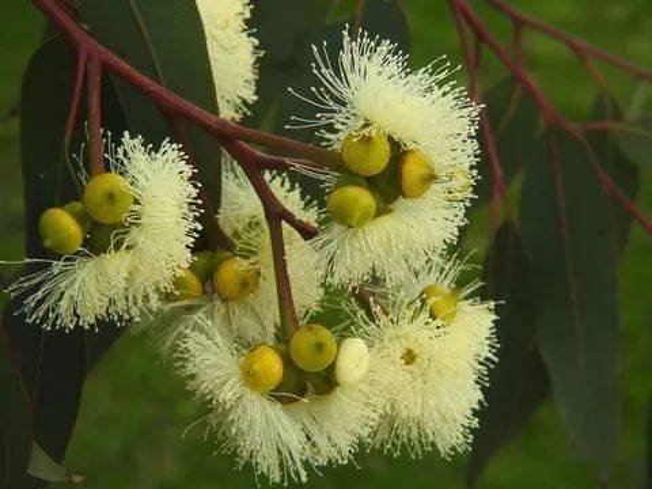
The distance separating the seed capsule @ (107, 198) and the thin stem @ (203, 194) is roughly 3 centimeters.
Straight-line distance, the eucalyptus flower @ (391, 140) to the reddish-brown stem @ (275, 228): 2 centimeters.
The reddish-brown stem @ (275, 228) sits 28 centimeters from the camera.
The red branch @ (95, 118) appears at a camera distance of 28 centimeters.
